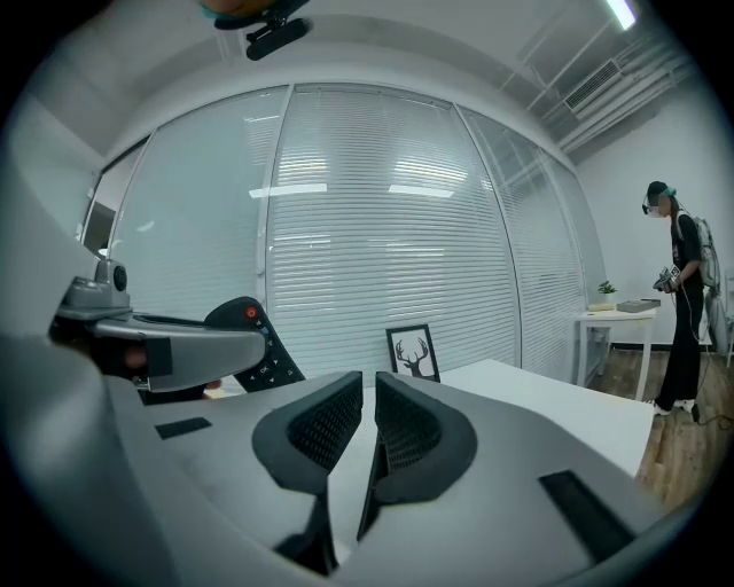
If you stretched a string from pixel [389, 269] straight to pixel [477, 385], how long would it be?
0.486 m.
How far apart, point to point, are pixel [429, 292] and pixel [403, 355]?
0.254 m.
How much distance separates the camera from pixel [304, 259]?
0.578 m.
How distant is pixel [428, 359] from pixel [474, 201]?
0.760 m.
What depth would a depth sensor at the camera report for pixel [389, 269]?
0.619 m.
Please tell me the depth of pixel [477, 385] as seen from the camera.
0.443 m.
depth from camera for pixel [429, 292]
0.631 m.
